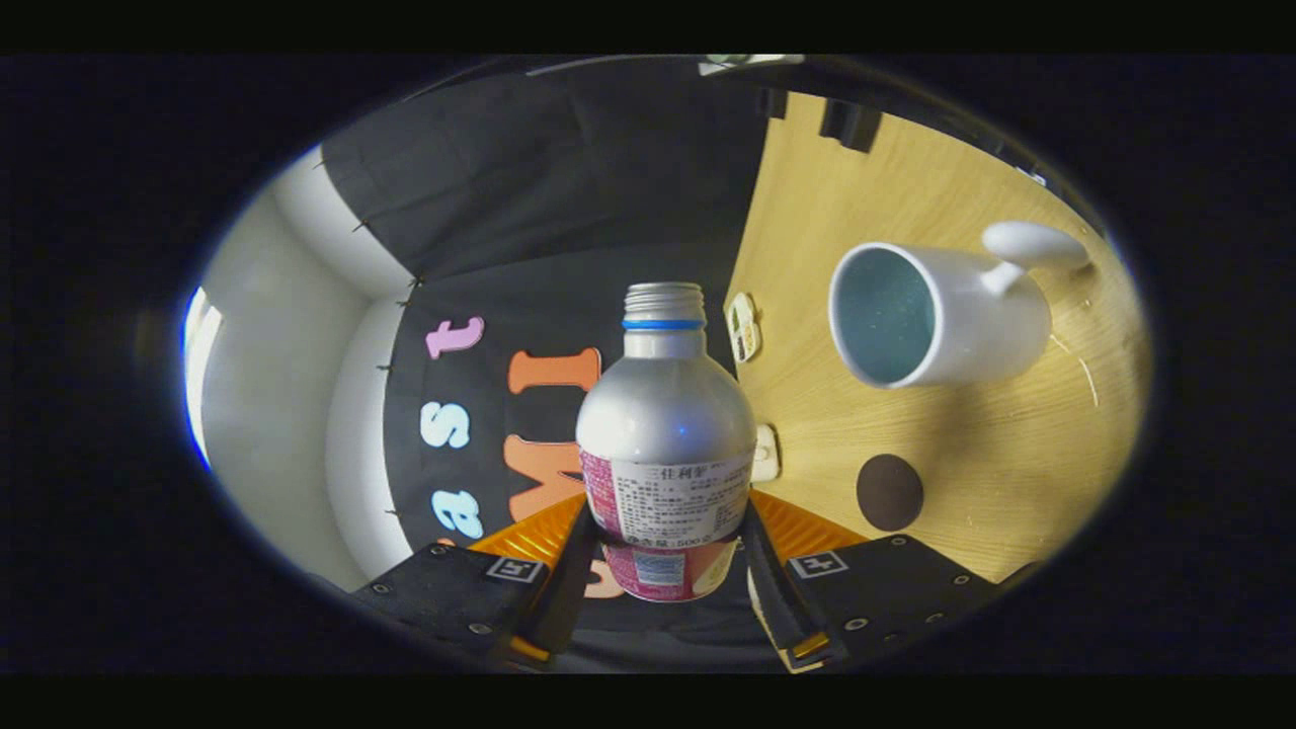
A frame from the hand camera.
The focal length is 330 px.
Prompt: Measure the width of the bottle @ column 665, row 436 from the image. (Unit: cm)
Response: Looks like 5.8 cm.

